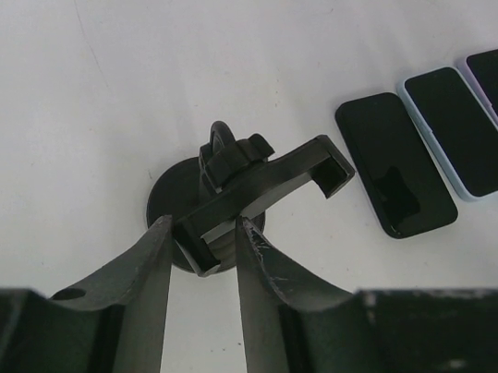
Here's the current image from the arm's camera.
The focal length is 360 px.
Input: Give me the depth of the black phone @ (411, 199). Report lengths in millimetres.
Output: It's roughly 360 millimetres from the lens.
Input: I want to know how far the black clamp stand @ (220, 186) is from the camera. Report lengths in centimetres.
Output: Estimated at 15.9 centimetres.
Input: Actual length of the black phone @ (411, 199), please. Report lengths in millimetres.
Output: Around 152 millimetres, longest side.
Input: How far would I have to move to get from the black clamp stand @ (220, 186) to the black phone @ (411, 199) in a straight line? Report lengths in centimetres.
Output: About 28.3 centimetres, straight-line.
